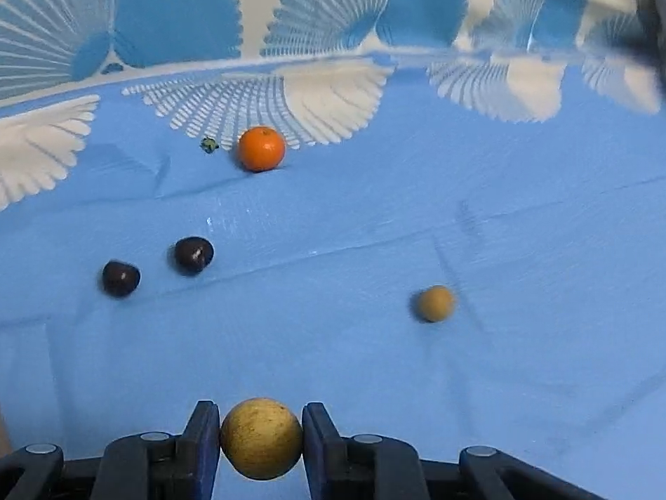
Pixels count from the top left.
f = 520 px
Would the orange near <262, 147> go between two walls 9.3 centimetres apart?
yes
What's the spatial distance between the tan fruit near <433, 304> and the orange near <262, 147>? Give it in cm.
I get 18.5 centimetres.
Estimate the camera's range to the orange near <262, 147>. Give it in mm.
Around 418 millimetres.
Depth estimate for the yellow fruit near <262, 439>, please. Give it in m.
0.129 metres, roughly.
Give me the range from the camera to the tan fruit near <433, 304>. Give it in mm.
The tan fruit near <433, 304> sits about 371 millimetres away.
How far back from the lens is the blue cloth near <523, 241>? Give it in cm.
Estimated at 43.2 centimetres.
